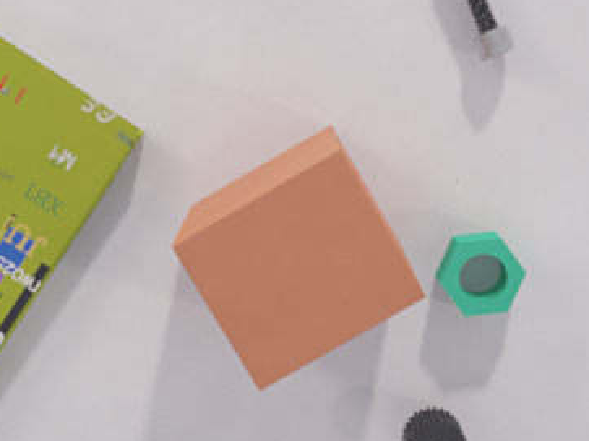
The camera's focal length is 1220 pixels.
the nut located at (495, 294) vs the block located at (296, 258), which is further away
nut
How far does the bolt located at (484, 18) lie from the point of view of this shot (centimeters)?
39.9
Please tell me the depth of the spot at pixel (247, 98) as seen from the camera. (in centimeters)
41.4
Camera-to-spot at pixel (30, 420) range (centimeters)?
43.3
